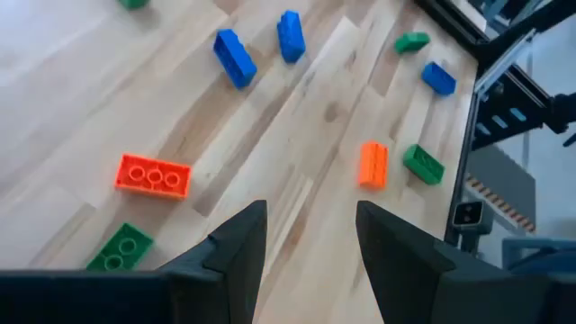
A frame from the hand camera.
Q1. Compared with the spot now at the image centre, does the green block at (423,165) slip out of the picture earlier or later when the camera turns right?
A1. later

Q2. Would the green block at (423,165) need a longer hook than the red-orange block at (148,175) to pull it in to the camera?
A2. yes

Q3. If the photo were rotated 180 degrees, which side of the red-orange block at (148,175) would the green block at (423,165) be on, right or left?
A3. left

Q4. To slide the blue block at (240,68) toward the red-orange block at (148,175), which way should I push it, right or left, from the camera's view?
A4. left

Q5. Which fits the blank to make this false, closer to or farther from: 'the green block at (423,165) is ___ the camera than the red-orange block at (148,175)'?
A5. closer to

